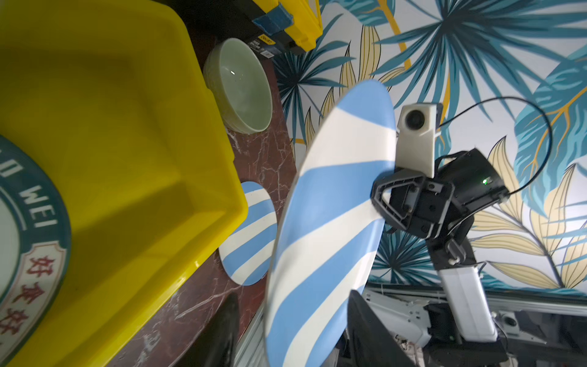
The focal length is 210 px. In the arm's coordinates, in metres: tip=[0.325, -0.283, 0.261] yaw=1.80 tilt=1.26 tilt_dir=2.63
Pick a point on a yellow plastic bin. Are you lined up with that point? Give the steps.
Yellow plastic bin: at (108, 110)
Where the gripper would land if lowered straight down: (59, 279)
Gap right in the picture: about -0.003 m
Gap up in the picture: about 0.169 m
Picture right, in the arm's axes = (cos(yaw), sin(yaw)) = (cos(1.80), sin(1.80)) = (-0.227, 0.974)
Picture up, in the arm's axes = (-sin(yaw), cos(yaw)) = (-0.974, -0.227)
Move = gap right * picture right + gap up * picture up = -0.003 * (-0.227, 0.974) + 0.169 * (-0.974, -0.227) = (-0.164, -0.041) m
Goal = tip + move = (0.325, -0.283) + (-0.164, -0.041) = (0.161, -0.324) m
Distance to move = sqrt((-0.164)^2 + (-0.041)^2) = 0.169 m
Lined up (within 0.02 m)? 0.169 >= 0.02, so no
